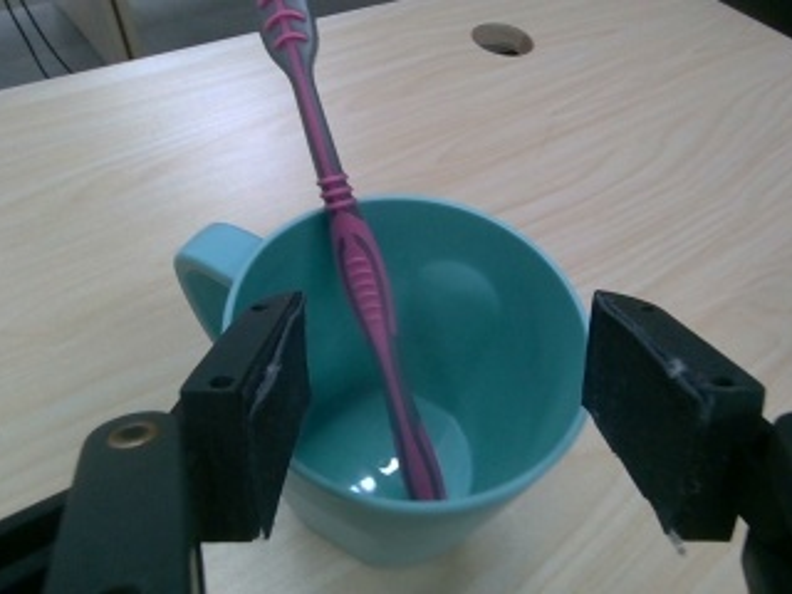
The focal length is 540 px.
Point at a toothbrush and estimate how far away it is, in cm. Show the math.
Pixel: (362, 278)
Edges: (334, 254), (374, 241)
Size in pixels = sqrt((374 - 334)**2 + (254 - 241)**2) = 42 px
True size ~ 1.2 cm
Depth = focal length * true size / size in pixels = 540 * 1.2 / 42 = 15.4 cm
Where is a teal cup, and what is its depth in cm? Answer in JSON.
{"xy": [488, 305], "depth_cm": 16.8}
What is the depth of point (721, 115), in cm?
38.6
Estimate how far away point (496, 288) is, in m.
0.162
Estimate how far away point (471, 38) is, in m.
0.416
